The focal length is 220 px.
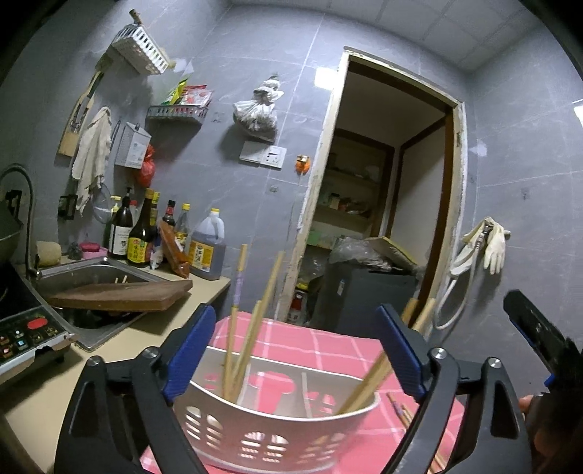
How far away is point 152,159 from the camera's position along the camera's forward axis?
2.622 feet

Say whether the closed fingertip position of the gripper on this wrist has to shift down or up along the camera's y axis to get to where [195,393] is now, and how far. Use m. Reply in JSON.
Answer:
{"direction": "down", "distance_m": 0.077}

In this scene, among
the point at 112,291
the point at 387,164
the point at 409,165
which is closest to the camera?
the point at 112,291

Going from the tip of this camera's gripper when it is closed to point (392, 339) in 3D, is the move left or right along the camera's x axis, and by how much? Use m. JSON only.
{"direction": "right", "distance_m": 0.044}

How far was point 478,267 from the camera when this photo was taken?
2.562ft

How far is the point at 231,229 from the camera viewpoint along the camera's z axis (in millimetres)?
847

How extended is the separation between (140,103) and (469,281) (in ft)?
5.22

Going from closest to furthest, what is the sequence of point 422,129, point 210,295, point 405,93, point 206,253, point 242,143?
point 210,295 < point 206,253 < point 242,143 < point 405,93 < point 422,129

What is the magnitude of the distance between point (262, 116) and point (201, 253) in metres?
0.55

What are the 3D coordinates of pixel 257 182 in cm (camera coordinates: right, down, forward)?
(-13.7, -24.8, 83.6)

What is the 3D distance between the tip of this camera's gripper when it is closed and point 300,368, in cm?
11.5

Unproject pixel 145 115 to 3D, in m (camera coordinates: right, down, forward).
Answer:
(-0.627, -0.555, 0.676)

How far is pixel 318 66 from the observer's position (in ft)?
2.62

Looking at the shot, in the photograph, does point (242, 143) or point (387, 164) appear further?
point (387, 164)

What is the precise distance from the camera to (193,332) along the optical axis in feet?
0.28

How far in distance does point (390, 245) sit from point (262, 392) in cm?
121.4

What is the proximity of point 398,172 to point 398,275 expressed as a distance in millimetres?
1201

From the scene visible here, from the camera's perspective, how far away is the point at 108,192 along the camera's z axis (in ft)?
2.02

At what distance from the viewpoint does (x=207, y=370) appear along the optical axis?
0.19 meters

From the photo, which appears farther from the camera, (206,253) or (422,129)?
(422,129)

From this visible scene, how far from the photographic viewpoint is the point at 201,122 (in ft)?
2.58

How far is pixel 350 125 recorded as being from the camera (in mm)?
2008

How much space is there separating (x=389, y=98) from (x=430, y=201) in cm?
89.9

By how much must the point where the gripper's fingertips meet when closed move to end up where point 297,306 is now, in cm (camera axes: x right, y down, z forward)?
(4.2, 47.5, 172.1)

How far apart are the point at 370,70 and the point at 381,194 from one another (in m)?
1.36

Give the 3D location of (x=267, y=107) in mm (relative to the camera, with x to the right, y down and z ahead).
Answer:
(-96, -531, 738)

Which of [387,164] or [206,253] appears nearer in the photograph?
[206,253]
